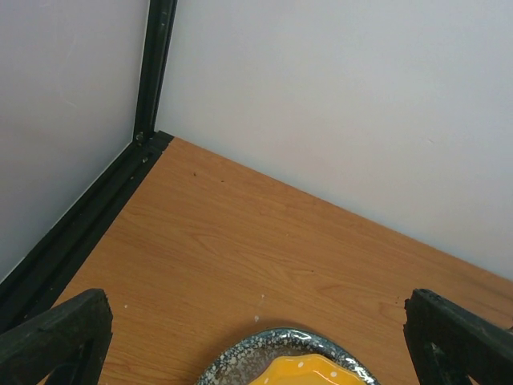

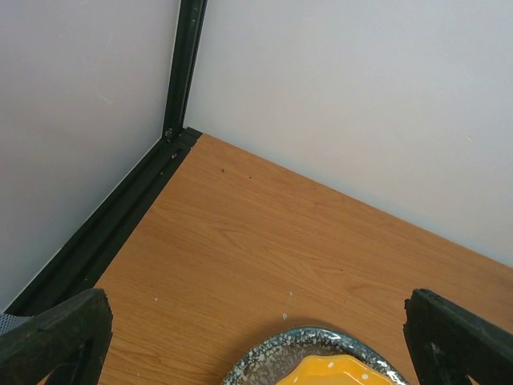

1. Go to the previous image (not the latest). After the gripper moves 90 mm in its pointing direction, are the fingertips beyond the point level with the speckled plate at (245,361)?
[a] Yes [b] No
b
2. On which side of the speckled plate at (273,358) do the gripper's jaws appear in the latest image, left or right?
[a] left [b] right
a
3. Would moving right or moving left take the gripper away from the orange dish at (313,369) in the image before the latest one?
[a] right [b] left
b
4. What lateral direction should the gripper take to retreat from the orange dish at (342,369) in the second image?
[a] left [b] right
a
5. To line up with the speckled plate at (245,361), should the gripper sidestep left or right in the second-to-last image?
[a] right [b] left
b
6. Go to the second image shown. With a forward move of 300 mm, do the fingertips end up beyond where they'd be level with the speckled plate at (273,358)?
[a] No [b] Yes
b
